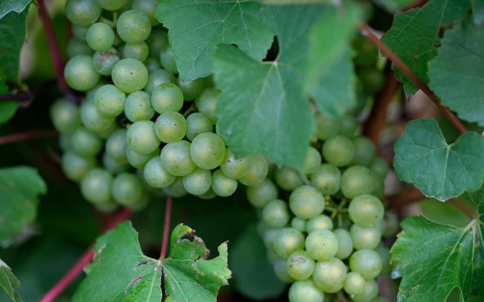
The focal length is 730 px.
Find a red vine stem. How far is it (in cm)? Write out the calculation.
Position in the image: (412, 77)
Opposite edges: (360, 23), (467, 131)
Apparent size = √((467 - 360)² + (131 - 23)²) = 152 px
True size ≈ 5.6 cm
Depth = focal length × true size / apparent size = 730 × 5.6 / 152 = 26.9 cm
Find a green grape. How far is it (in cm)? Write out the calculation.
Position in the image: (306, 202)
Opposite edges: (289, 198), (323, 206)
Apparent size = √((323 - 289)² + (206 - 198)²) = 35 px
True size ≈ 1.4 cm
Depth = focal length × true size / apparent size = 730 × 1.4 / 35 = 29.2 cm
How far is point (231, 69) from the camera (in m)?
0.250
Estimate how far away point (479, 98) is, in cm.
26.2
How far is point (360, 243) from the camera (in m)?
0.295
